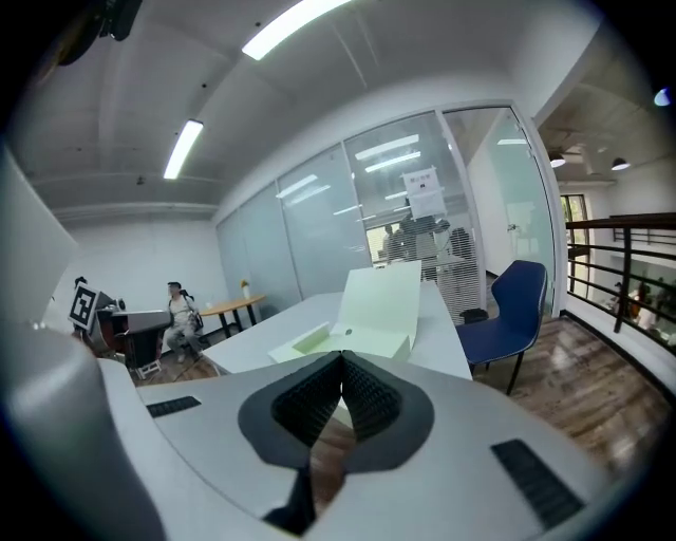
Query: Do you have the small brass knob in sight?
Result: no
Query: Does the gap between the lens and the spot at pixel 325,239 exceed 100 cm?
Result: yes
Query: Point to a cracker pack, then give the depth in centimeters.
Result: not found
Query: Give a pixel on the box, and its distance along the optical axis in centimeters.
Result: 371,312, 54 cm
